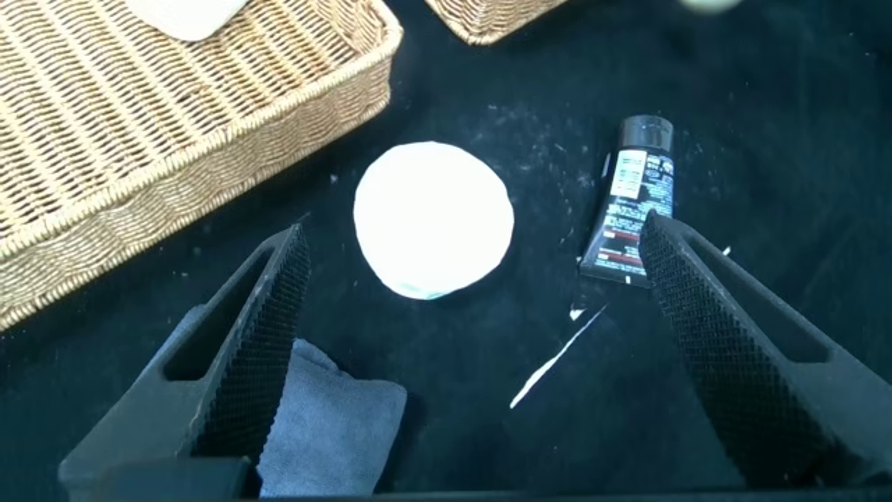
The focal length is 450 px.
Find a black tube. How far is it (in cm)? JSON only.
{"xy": [639, 169], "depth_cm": 33.5}
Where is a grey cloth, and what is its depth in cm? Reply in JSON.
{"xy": [339, 416], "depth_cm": 23.3}
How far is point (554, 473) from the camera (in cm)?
28.4
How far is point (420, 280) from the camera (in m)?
0.278
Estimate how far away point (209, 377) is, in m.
0.072
